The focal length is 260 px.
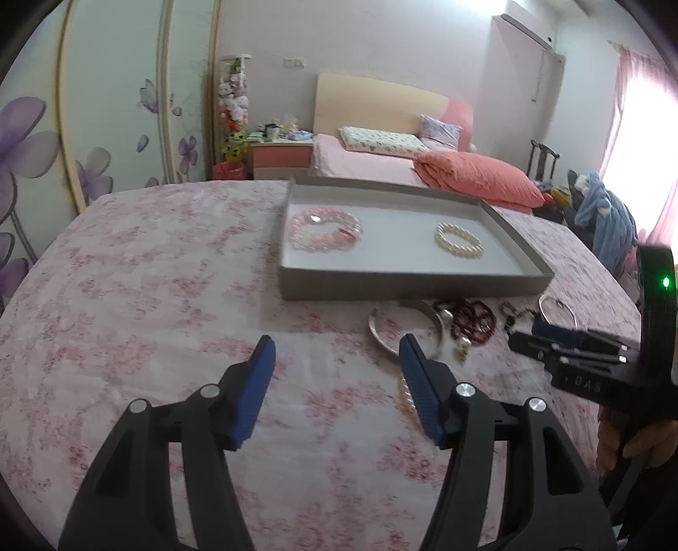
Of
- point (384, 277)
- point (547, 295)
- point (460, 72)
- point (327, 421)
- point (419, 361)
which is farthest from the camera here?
point (460, 72)

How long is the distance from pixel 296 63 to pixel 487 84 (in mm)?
1831

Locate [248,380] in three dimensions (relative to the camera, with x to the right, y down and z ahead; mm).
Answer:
(-31, 36, 82)

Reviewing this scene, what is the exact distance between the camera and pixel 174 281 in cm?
21.5

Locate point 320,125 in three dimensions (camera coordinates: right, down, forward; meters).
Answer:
(-0.142, -1.243, 1.889)

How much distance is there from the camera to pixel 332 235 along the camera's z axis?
0.281 m

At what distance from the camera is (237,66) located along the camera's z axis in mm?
1366

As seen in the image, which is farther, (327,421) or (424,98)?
(424,98)

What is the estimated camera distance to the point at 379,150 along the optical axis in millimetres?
1683

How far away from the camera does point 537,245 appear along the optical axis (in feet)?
1.240

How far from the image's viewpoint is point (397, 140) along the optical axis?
5.775ft

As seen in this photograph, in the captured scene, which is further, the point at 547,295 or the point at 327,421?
the point at 547,295

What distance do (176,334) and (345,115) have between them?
218.5cm

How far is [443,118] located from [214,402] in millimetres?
2573

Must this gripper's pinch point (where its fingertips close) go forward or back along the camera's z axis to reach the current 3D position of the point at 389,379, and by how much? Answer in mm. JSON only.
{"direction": "forward", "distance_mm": 40}

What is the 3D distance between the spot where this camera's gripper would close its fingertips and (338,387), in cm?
5.1

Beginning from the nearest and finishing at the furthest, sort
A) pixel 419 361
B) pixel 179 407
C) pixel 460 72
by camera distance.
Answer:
pixel 179 407 → pixel 419 361 → pixel 460 72

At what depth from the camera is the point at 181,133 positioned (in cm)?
124.7

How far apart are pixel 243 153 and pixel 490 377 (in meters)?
2.121

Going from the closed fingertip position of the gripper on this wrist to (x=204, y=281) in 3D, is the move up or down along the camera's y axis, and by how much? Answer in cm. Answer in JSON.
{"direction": "up", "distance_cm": 3.0}

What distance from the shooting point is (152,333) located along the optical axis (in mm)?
168

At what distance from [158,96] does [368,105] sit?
1.599m

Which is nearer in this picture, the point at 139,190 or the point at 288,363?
the point at 288,363

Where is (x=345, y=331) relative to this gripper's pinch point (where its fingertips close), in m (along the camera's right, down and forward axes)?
(0.006, 0.008, 0.069)

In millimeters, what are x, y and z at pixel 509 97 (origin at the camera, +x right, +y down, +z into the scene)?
(1794, -1881, 1791)

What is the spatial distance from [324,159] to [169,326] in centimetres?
151.0

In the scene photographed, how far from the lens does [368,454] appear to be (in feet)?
0.424
